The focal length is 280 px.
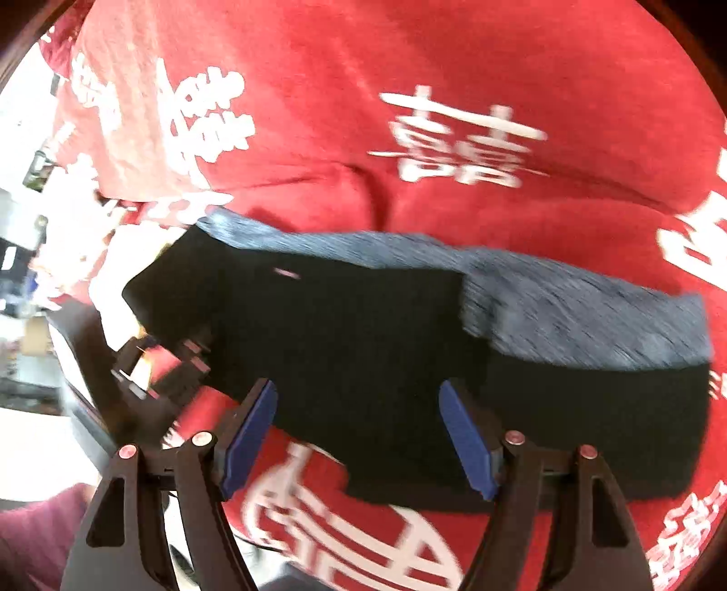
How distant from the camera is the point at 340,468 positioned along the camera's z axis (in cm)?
23.1

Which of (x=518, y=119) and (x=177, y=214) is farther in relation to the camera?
(x=177, y=214)

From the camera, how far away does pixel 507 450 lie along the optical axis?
68 mm

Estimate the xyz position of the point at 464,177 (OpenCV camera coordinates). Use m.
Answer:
(0.117, -0.146, 0.270)

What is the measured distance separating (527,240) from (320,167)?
246mm

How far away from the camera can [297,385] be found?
23.5cm

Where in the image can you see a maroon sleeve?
(37, 537)

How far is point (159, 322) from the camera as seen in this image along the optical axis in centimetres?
21.7

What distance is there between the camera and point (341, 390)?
222mm

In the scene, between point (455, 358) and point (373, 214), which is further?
point (373, 214)

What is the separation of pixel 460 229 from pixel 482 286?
0.075m

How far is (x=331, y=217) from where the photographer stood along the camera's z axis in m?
0.308

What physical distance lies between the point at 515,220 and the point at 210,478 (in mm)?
274

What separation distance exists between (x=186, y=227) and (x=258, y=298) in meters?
0.277

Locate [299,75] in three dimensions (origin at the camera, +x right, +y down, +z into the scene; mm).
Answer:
(-61, -239, 207)

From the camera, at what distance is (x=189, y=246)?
0.906ft

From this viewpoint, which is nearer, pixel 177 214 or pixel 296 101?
pixel 296 101

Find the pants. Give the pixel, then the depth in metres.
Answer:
(364, 328), 0.229 metres

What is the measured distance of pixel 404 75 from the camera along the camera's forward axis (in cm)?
18.1
